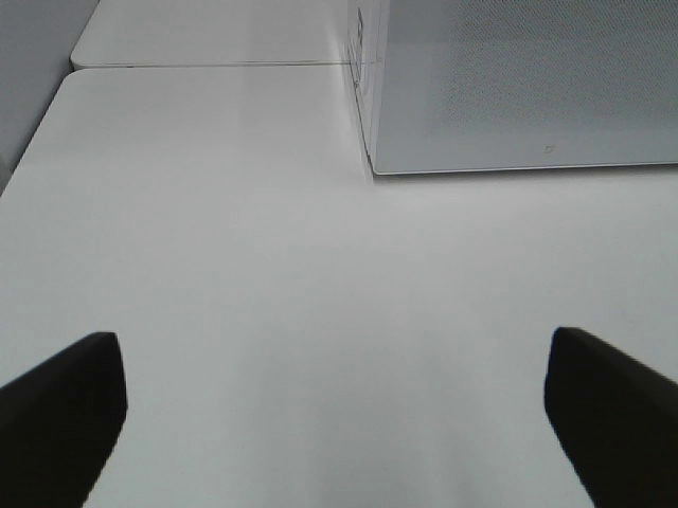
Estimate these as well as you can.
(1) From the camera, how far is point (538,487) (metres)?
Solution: 0.282 metres.
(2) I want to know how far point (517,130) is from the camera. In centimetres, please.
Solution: 43.7 centimetres.
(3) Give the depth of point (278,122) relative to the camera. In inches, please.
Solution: 20.8 inches.
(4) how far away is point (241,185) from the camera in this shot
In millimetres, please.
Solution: 460 millimetres.
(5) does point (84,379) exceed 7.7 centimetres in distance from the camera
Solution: Yes.
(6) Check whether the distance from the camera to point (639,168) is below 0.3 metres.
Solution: No.
